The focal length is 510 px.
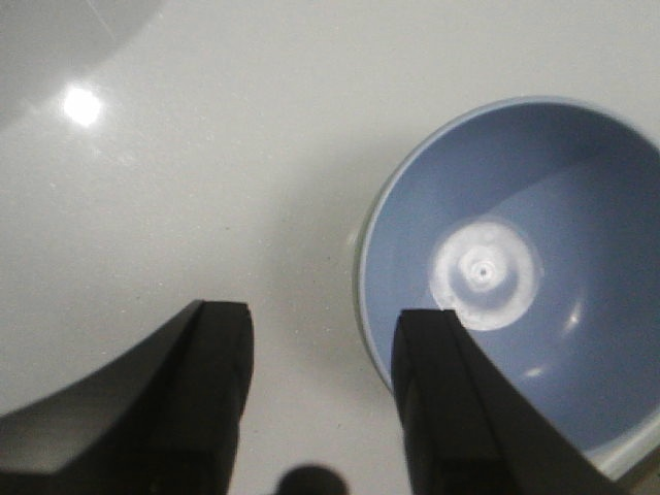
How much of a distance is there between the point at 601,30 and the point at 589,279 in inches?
5.31

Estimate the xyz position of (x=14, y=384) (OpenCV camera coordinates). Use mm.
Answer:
(-147, 73, 239)

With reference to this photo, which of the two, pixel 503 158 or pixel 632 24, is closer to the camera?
pixel 503 158

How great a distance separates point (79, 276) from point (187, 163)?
7.4cm

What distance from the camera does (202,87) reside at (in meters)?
0.256

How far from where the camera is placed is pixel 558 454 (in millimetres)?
72

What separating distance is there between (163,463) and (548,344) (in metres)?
0.198

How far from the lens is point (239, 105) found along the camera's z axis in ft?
0.841

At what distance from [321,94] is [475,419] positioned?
0.205 meters

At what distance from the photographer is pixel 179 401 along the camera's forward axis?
0.279 feet

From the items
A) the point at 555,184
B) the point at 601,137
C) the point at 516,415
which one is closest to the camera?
the point at 516,415

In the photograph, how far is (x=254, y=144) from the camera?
0.255 meters

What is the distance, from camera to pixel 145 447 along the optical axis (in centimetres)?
7.7

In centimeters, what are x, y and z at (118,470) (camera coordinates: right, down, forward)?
(-2.9, 3.4, 7.1)

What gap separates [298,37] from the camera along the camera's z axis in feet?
0.855

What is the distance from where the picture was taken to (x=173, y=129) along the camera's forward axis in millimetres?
254

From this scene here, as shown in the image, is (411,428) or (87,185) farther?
(87,185)

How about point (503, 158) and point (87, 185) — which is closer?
point (503, 158)

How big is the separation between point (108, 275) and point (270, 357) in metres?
0.087

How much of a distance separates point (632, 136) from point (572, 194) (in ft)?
0.136

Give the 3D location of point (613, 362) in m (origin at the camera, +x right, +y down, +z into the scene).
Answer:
(0.115, 0.055, 0.209)

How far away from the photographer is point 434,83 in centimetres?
26.1

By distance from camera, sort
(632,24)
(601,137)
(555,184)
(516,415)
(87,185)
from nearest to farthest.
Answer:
1. (516,415)
2. (601,137)
3. (555,184)
4. (87,185)
5. (632,24)
